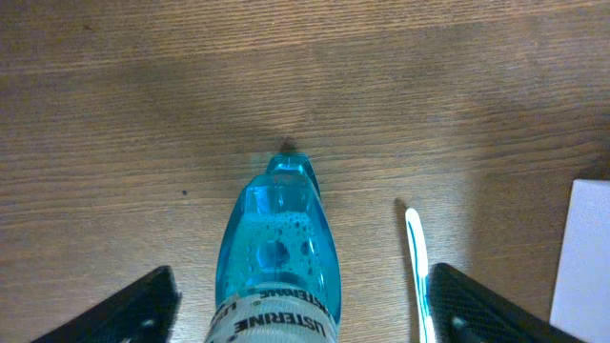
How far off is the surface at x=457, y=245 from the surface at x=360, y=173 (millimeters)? ~89 millimetres.
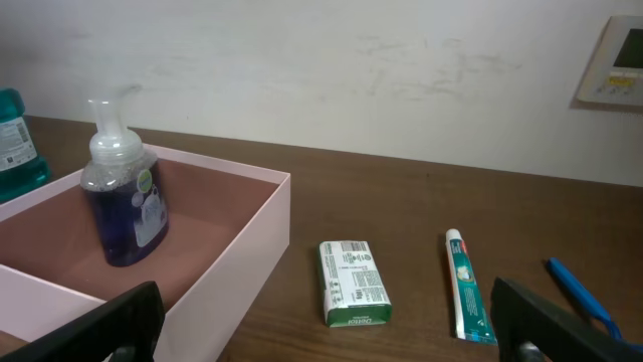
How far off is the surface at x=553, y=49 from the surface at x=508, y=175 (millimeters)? ~214 millimetres.
